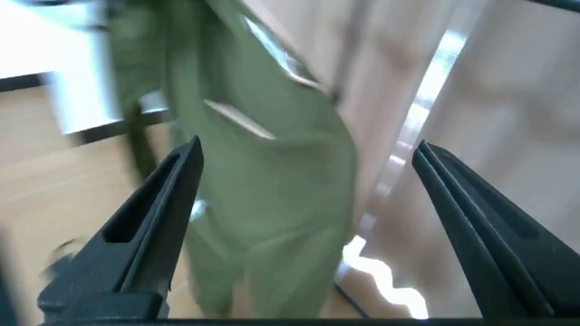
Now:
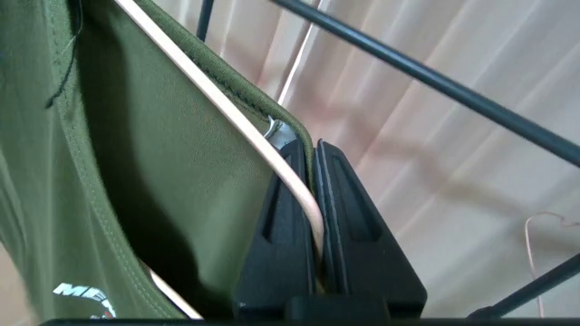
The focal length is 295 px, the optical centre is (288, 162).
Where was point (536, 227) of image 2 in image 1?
out of view
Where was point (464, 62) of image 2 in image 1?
out of view
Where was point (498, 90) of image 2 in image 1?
out of view
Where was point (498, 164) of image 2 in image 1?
out of view
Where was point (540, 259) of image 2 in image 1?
out of view
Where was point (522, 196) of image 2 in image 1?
out of view
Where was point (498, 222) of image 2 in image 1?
out of view
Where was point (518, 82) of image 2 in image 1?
out of view
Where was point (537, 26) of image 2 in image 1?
out of view
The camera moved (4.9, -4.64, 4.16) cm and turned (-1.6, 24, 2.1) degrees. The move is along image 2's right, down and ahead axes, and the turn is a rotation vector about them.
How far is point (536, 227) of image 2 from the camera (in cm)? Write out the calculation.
Match in image 1: out of view, so can't triangulate
Depth by eye ≈ 67.2 cm
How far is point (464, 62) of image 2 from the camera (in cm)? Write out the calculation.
Match in image 1: out of view, so can't triangulate
Depth by eye ≈ 56.9 cm
